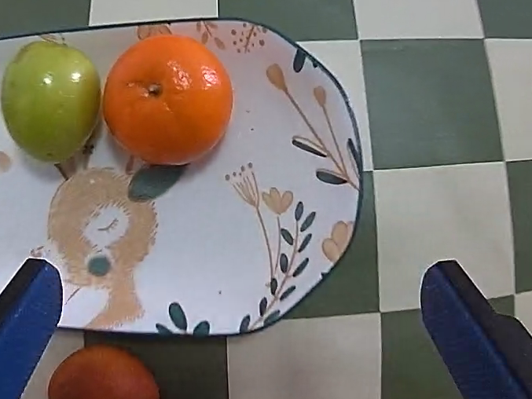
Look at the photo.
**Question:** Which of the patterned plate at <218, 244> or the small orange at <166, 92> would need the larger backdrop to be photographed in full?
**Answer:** the patterned plate

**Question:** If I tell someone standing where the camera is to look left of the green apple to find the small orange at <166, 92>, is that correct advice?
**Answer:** no

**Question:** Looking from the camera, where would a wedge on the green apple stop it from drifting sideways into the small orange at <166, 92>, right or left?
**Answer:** right

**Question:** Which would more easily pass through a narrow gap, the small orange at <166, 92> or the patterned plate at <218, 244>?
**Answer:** the small orange

